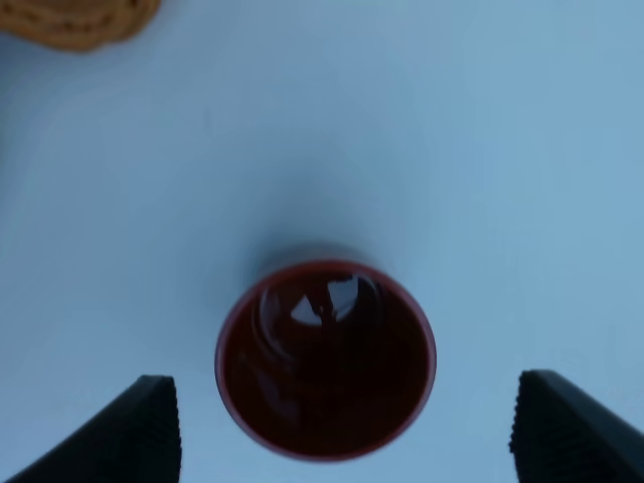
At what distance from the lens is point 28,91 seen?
0.286 metres

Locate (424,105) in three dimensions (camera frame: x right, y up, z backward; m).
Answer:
(0.046, 0.066, -0.290)

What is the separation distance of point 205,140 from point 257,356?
104 mm

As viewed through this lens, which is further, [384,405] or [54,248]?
[54,248]

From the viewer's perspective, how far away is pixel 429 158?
29.5 cm

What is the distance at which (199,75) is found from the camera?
286 mm

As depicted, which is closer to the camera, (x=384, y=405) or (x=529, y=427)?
(x=529, y=427)

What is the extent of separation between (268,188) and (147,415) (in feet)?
0.656

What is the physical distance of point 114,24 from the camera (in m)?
0.241

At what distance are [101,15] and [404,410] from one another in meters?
0.194

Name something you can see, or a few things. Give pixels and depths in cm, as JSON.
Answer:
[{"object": "cup", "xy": [325, 357], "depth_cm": 29.8}]

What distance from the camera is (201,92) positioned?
28.7 cm

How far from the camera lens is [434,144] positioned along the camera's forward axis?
29.4cm

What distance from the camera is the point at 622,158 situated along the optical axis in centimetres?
29.9

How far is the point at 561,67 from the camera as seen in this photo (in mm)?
291

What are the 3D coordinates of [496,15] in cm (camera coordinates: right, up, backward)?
(7.9, 10.6, -28.5)

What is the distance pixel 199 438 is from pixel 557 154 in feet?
0.745

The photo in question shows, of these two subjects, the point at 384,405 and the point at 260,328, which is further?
the point at 260,328
